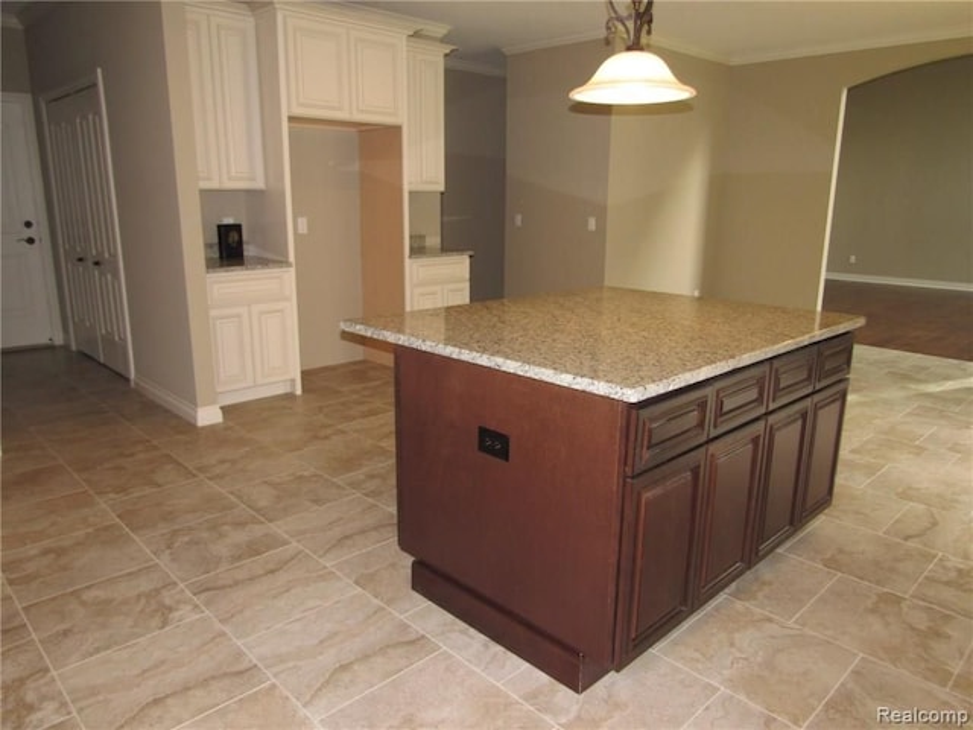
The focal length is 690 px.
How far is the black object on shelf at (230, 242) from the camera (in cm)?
484.8
